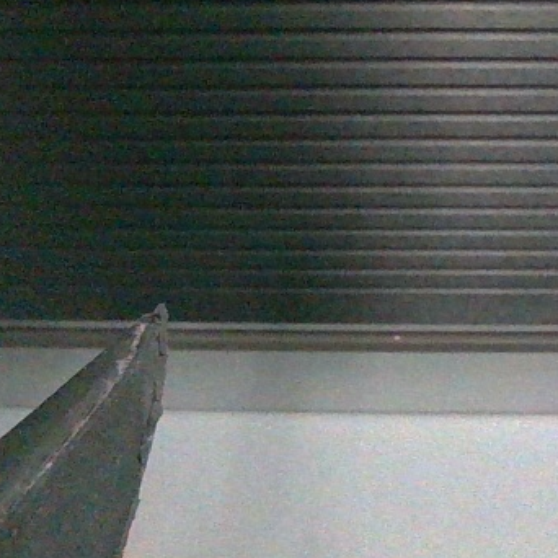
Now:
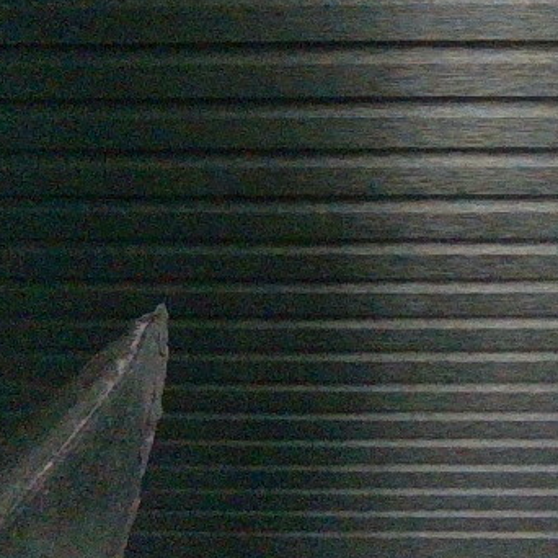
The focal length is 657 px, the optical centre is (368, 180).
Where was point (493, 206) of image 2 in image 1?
[455, 65]
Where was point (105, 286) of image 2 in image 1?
[220, 119]
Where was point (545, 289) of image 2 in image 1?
[489, 122]
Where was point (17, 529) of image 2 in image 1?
on the gripper
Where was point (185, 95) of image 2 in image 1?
out of view
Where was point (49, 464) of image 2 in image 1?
on the gripper
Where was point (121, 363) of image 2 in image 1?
on the gripper
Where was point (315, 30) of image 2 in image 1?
out of view
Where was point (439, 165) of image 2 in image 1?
[423, 38]
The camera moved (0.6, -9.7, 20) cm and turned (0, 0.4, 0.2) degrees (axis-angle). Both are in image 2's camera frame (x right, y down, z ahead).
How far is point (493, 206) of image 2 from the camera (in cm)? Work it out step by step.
Match in image 1: (455, 65)
Lens distortion: small
Corrected for the turn = (455, 65) rotated by (0, -0.4, -0.2) degrees = (450, 65)
Shift in y = 65 − 206 = -141 px
Pixels from centre = 65 − 180 = -115 px
Depth = (focal length × move down − pixels from centre × move ahead) / shift = (657 × (-9.7) − (-115) × 20) / (-141) = (-6372.9 − (-2300)) / (-141) = -4072.9 / (-141) = 28.9 cm
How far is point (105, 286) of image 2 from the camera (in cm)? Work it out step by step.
Match in image 1: (220, 119)
Lens distortion: small
Corrected for the turn = (220, 119) rotated by (0, -0.4, -0.2) degrees = (215, 119)
Shift in y = 119 − 286 = -167 px
Pixels from centre = 119 − 180 = -61 px
Depth = (focal length × move down − pixels from centre × move ahead) / shift = (657 × (-9.7) − (-61) × 20) / (-167) = (-6372.9 − (-1220)) / (-167) = -5152.9 / (-167) = 30.9 cm
